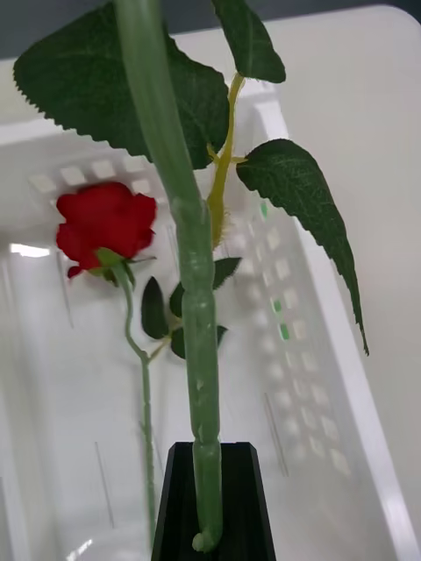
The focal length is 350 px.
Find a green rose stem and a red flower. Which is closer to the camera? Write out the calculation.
Green rose stem: pixel (122, 277), depth ≈ 30.3 cm
Red flower: pixel (114, 216), depth ≈ 26.3 cm
Depths: 26.3 < 30.3
Closer: red flower
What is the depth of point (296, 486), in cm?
30.0
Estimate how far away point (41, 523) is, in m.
0.28
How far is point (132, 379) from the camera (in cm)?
30.9
